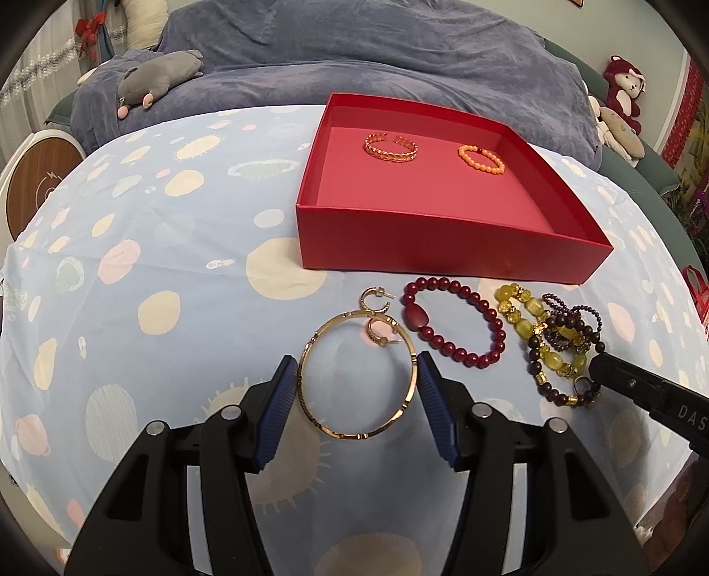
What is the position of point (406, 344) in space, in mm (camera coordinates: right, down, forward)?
(28, 30, 143)

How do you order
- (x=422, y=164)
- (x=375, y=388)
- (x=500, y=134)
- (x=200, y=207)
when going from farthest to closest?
(x=500, y=134) > (x=422, y=164) > (x=200, y=207) > (x=375, y=388)

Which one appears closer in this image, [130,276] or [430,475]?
[430,475]

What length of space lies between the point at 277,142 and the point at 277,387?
0.936 ft

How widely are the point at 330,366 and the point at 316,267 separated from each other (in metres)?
0.063

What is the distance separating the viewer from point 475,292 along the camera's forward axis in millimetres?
171

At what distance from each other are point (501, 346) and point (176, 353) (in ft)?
0.621

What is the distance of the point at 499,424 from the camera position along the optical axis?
0.216 feet

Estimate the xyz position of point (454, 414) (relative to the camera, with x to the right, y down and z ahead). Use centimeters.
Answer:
(3.2, 4.0, 7.5)

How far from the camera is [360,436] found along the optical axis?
0.375ft

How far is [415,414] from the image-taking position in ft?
0.407

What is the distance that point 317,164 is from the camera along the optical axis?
0.197m

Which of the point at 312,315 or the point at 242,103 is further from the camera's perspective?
the point at 242,103

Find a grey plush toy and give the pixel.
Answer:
(155, 80)

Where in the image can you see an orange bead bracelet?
(481, 160)

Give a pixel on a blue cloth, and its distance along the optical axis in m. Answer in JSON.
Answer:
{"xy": [155, 266], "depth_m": 0.162}

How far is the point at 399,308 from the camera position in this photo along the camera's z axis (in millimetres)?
159

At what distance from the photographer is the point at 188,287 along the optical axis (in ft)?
0.510

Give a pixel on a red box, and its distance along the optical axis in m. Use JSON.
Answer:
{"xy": [443, 239], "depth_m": 0.148}

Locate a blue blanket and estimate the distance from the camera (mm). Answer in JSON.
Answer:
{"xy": [355, 53], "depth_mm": 825}

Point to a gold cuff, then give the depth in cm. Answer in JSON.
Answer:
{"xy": [391, 147], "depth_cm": 28.0}

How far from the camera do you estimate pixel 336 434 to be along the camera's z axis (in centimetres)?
11.3

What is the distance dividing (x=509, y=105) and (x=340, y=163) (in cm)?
95.1
